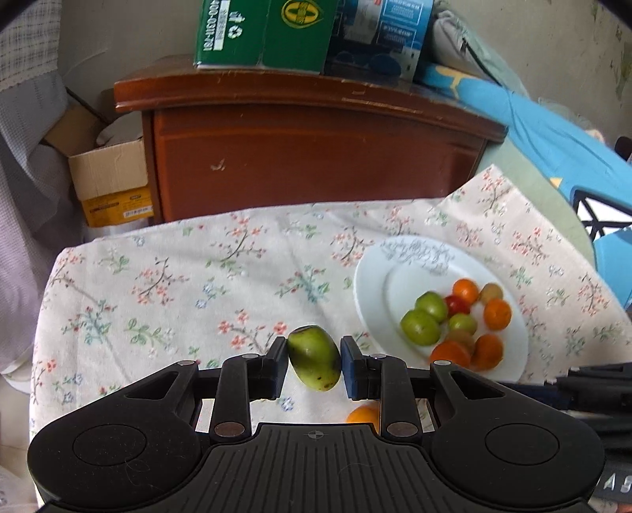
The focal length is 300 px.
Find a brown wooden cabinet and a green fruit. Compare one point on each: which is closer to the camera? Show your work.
Brown wooden cabinet: at (316, 157), depth ≈ 30.0 cm
Green fruit: at (315, 362), depth ≈ 13.5 cm
Compare the depths: 13.5 < 30.0
Closer: green fruit
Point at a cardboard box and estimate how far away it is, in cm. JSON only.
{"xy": [112, 182], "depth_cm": 32.7}
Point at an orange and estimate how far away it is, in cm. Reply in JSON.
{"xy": [362, 414], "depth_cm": 17.2}
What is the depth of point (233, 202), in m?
0.303
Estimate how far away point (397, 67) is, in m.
0.417
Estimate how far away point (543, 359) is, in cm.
24.6
